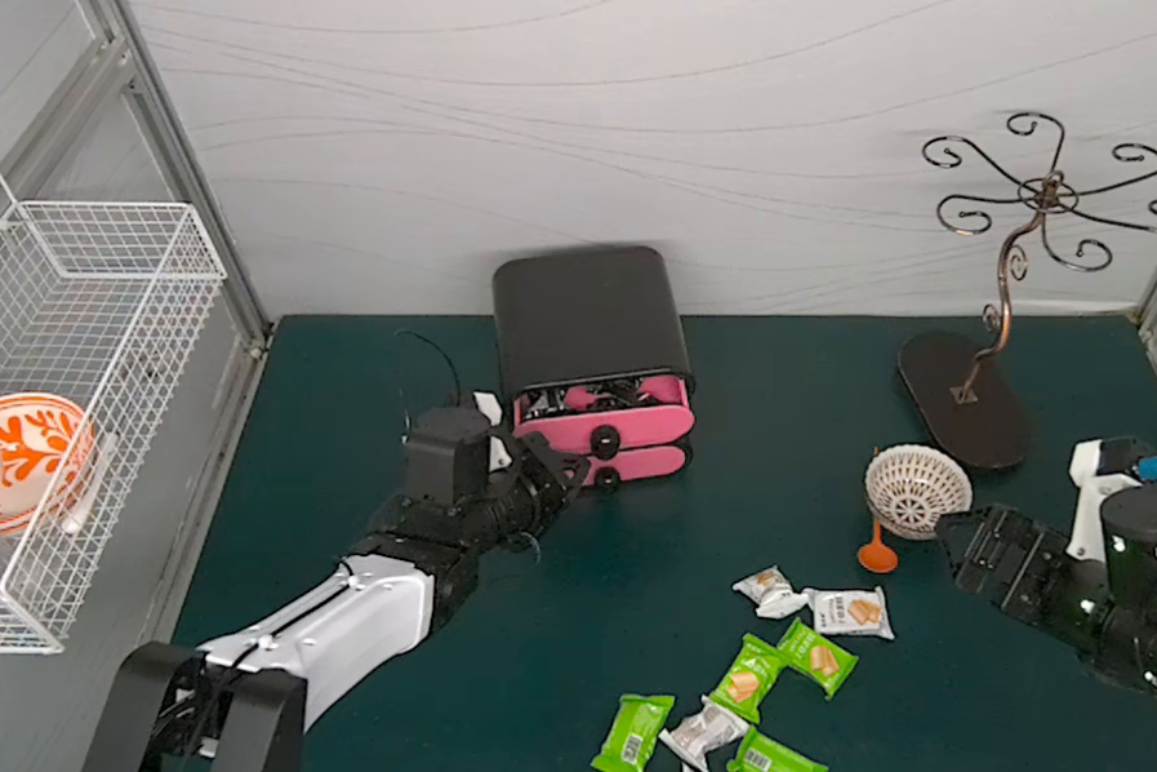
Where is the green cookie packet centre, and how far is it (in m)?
(744, 687), 0.907 m
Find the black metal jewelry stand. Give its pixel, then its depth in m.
(983, 429), 1.110 m
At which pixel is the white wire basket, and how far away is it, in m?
(25, 368), 0.763 m
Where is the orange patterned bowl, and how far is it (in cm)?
(45, 444), 68.8 cm
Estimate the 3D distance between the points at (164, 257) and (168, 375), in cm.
9.1
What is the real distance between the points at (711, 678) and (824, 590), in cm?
15.4
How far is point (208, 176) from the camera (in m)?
1.104
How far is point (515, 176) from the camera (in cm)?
111.4
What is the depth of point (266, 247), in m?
1.178
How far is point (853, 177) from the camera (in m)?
1.135
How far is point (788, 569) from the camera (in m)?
0.989
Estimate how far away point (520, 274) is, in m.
1.069
